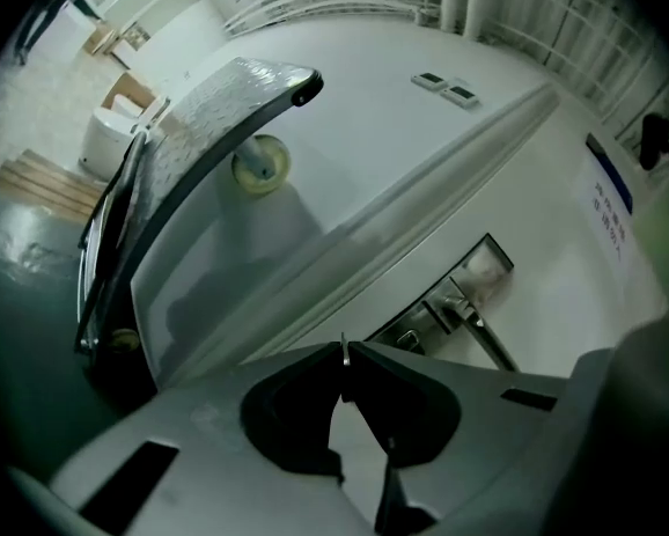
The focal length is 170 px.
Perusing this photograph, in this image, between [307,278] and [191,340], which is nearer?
[307,278]

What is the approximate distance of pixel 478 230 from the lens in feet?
0.703

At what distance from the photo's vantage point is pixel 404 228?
0.848ft

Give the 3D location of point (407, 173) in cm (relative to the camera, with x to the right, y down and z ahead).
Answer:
(13.2, -17.1, 27.5)

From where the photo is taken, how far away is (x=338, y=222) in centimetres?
30.0

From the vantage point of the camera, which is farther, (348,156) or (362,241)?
(348,156)

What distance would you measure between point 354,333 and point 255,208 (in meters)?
0.340

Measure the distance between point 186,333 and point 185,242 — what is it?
26.6cm

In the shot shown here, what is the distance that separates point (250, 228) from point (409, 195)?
0.334 m

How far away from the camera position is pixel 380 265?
25.7cm

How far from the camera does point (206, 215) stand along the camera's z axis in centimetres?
42.6

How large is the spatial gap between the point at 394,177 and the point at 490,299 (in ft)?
0.847

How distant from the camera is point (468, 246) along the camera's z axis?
0.215 metres

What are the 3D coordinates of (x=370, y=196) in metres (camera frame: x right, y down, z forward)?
(0.065, -0.128, 0.293)

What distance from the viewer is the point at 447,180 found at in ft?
0.821

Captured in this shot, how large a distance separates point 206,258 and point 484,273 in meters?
0.578

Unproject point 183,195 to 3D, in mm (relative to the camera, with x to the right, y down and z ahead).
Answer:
(-230, -107, 205)

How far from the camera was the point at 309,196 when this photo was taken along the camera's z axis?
0.337m

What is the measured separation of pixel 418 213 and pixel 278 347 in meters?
0.319

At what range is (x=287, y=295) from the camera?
29.5 cm
